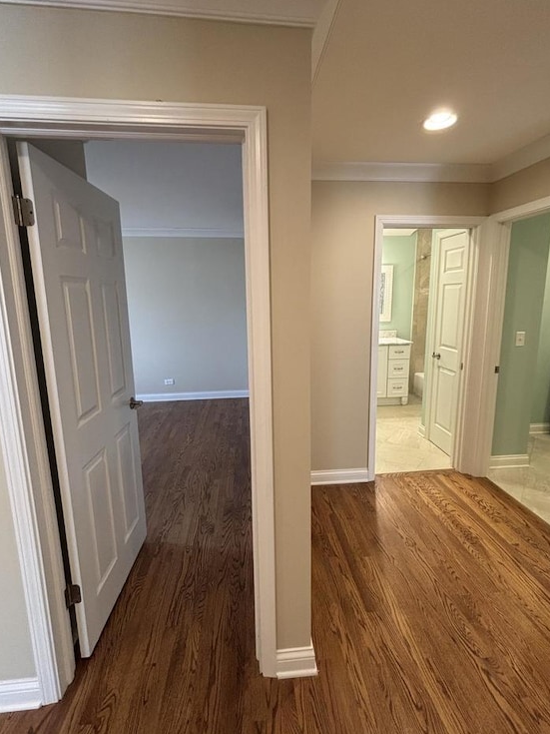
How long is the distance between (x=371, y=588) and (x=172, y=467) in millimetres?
2042

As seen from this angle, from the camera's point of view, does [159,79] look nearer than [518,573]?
Yes

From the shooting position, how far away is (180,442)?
12.7ft

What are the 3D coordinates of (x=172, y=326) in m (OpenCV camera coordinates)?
(-1.52, -0.62, 5.26)

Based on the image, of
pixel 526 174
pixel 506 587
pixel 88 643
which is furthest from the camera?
pixel 526 174

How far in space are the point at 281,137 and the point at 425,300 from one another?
445cm

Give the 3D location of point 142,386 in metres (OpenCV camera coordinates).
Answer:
(-2.00, 0.29, 5.37)

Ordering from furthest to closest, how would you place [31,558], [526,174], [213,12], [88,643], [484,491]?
[484,491]
[526,174]
[88,643]
[31,558]
[213,12]

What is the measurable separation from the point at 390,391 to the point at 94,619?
4155 mm

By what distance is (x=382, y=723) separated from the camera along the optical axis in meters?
1.29

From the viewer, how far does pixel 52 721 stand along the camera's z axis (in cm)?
133

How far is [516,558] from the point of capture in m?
2.06

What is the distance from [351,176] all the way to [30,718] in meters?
3.22

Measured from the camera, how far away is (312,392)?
275cm

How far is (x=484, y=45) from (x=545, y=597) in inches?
98.2

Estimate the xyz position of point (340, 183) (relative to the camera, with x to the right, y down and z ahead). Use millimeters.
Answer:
(480, -1333, 2496)

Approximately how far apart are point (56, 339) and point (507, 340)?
9.99 feet

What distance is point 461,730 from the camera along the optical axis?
1.27 meters

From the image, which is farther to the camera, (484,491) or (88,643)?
(484,491)

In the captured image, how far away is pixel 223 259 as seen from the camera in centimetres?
513

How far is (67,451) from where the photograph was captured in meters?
1.38

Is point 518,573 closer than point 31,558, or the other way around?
point 31,558

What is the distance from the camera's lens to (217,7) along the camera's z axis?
99 cm
